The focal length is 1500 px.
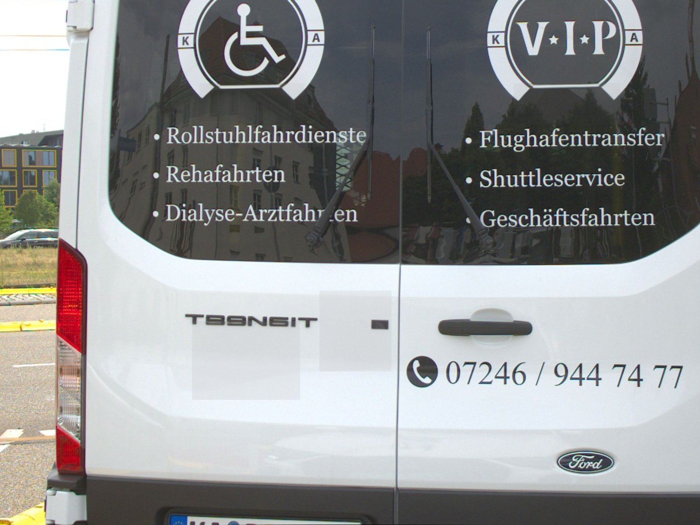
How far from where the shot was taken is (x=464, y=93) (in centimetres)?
380

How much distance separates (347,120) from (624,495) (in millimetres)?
1180

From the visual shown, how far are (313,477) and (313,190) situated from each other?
0.73m

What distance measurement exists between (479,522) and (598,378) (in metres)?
0.47

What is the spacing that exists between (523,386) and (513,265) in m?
0.30

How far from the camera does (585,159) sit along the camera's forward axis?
379 cm

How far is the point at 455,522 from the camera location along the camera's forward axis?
378cm

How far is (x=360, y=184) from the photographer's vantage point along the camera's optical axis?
385cm

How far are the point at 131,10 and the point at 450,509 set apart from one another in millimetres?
1555

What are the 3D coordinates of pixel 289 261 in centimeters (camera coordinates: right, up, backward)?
(-16, 0, -389)

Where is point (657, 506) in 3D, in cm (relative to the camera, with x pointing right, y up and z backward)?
(76, -60, -373)

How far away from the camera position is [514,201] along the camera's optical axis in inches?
150

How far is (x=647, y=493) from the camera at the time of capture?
3.72m

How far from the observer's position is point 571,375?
12.4ft

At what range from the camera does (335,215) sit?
3932 mm

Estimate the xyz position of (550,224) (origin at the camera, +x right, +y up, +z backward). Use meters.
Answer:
(0.50, 0.10, -3.77)

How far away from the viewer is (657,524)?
374cm

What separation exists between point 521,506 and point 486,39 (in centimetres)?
120
